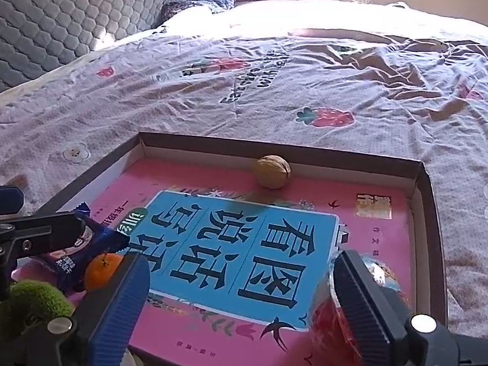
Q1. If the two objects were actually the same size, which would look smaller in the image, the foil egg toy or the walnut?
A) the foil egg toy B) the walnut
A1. B) the walnut

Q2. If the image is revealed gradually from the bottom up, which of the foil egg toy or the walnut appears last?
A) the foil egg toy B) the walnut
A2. B) the walnut

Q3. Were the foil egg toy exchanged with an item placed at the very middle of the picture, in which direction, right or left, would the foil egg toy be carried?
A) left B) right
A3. A) left

